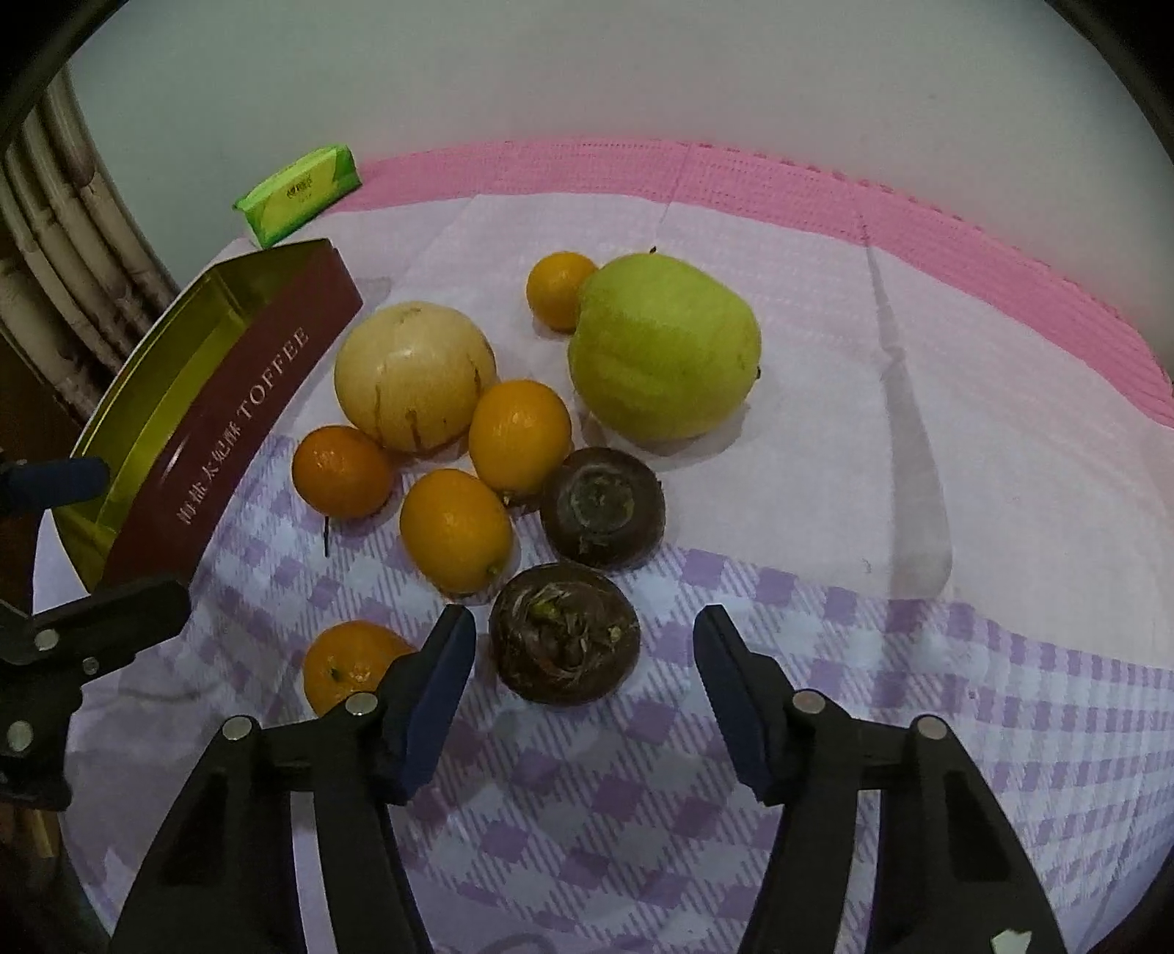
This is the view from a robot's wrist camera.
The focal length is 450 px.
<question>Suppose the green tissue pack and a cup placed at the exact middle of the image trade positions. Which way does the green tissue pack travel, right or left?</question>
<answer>Right</answer>
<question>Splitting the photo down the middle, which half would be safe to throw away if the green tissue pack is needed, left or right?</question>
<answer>Right</answer>
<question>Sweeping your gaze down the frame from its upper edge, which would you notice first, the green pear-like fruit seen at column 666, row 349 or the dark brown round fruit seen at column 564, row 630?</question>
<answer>The green pear-like fruit</answer>
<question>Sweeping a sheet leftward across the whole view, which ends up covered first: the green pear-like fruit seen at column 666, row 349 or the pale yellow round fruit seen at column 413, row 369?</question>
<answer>The green pear-like fruit</answer>
